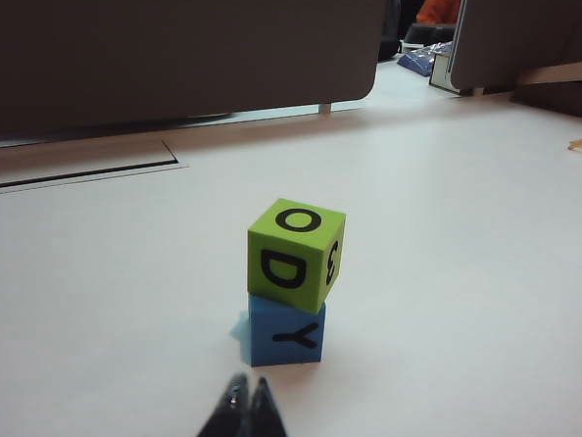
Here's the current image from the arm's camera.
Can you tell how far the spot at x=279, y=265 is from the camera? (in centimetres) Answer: 28.1 cm.
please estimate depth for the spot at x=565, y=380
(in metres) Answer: 0.313 m.
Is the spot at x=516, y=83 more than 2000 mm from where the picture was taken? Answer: Nope.
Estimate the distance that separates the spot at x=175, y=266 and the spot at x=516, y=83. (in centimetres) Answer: 90.9 cm.
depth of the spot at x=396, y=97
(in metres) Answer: 0.977 m.
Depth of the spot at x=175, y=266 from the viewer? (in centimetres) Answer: 41.3 cm.
